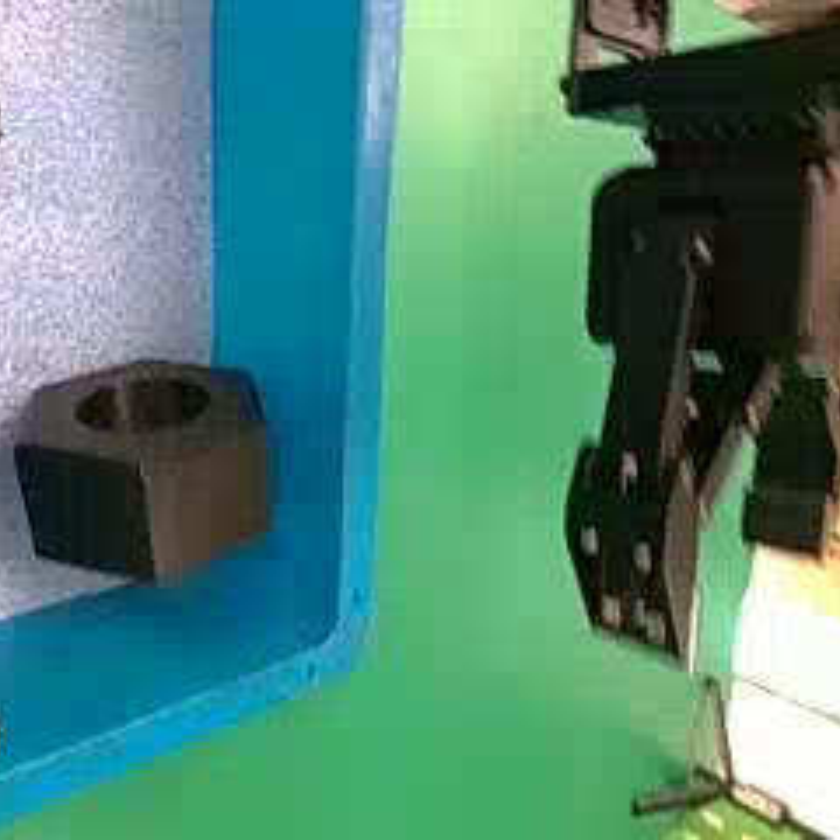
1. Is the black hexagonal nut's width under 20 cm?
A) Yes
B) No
A
